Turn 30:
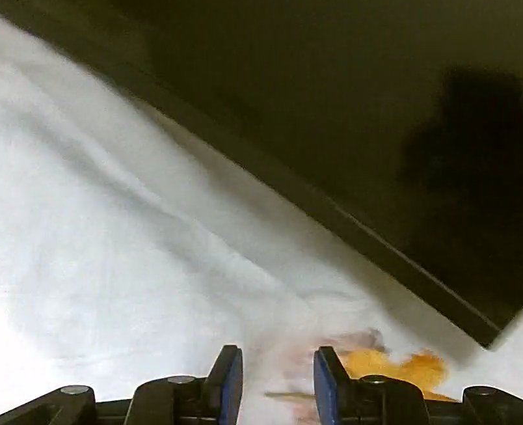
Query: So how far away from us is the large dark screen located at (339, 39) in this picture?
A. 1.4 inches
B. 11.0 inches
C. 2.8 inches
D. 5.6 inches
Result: B
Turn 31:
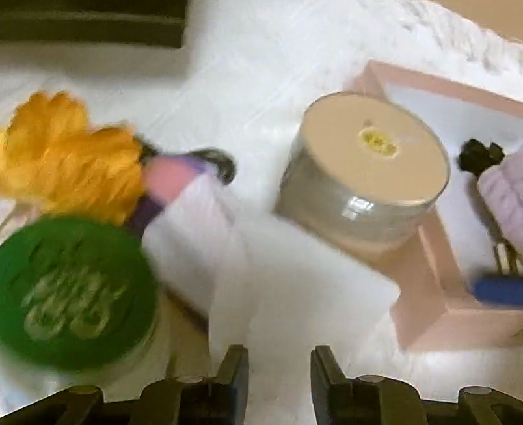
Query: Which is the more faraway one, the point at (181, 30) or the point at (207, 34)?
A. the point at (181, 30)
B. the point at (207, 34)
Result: B
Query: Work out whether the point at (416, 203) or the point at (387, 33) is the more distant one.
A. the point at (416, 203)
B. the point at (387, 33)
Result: B
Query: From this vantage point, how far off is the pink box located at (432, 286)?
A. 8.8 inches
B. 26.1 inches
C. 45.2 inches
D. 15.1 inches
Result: A
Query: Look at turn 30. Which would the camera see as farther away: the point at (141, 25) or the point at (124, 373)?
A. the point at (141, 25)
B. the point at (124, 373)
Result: A
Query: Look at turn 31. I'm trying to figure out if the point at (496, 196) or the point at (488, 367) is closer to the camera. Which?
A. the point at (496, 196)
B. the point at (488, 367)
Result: B
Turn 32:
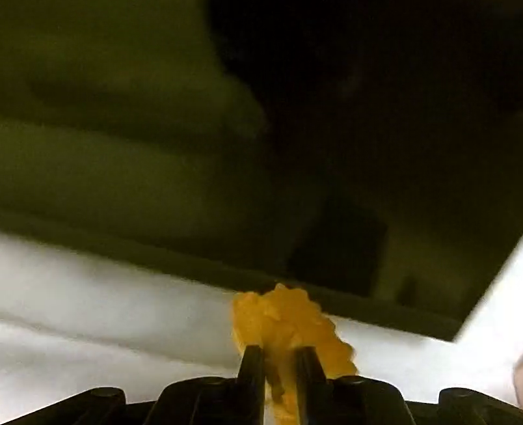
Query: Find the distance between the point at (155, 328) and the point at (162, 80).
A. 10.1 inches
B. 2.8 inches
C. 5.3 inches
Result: C
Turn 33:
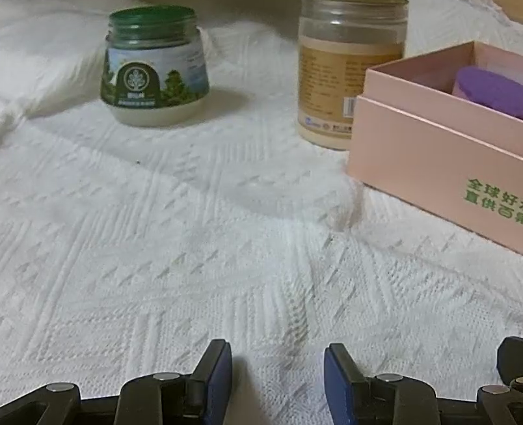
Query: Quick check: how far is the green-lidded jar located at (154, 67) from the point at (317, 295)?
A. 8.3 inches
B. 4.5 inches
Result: A
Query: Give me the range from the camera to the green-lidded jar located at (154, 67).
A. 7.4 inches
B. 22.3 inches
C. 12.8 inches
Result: C
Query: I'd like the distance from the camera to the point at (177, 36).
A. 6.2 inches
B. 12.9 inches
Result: B
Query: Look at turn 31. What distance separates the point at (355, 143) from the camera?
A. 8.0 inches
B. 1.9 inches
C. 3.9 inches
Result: A
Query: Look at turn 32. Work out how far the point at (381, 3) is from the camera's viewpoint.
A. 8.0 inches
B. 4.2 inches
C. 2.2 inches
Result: A
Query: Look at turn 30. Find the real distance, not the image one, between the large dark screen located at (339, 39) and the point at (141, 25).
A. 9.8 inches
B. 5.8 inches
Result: B
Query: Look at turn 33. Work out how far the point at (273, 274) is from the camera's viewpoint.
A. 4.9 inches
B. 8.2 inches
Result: B
